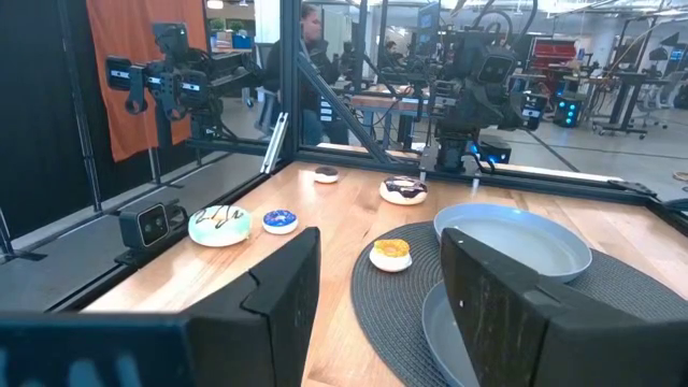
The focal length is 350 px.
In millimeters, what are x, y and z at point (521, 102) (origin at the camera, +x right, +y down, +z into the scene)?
(271, -138, 523)

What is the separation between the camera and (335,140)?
0.87m

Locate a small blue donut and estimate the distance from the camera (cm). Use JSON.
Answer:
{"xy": [281, 219], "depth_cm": 50.0}

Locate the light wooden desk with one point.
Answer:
(326, 229)

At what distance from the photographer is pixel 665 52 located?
11.345 ft

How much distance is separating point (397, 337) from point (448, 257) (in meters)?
0.24

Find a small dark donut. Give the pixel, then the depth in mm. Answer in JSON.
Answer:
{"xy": [326, 175], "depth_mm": 690}

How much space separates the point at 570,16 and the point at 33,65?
4.47m

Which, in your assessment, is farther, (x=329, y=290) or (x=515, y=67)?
(x=515, y=67)

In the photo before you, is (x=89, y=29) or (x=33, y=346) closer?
(x=33, y=346)

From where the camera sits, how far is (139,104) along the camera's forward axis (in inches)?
24.86

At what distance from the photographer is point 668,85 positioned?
3525mm

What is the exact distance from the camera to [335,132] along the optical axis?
0.88 m

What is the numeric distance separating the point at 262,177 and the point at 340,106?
224mm

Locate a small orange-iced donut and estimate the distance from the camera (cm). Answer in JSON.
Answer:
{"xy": [391, 255], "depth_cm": 41.1}

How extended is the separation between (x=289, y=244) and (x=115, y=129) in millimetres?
2433

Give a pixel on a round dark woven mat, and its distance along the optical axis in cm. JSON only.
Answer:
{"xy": [602, 290], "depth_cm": 39.4}

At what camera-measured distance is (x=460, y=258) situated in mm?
90

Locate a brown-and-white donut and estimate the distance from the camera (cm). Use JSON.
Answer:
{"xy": [405, 190], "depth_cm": 61.3}

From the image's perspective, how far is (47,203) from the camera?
178.2 centimetres

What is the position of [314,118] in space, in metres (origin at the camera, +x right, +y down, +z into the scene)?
(-0.070, -0.184, 0.855)

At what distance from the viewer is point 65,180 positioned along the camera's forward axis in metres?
1.85

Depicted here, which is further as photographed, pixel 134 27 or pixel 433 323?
pixel 134 27
